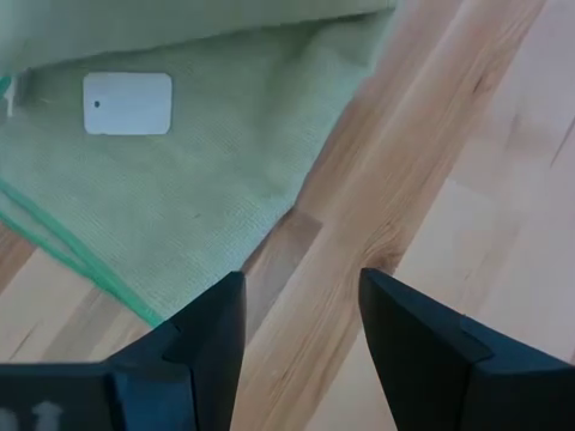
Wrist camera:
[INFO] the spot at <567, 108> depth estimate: 0.228 m.
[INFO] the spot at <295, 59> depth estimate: 0.234 m.
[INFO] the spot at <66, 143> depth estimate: 0.228 m.
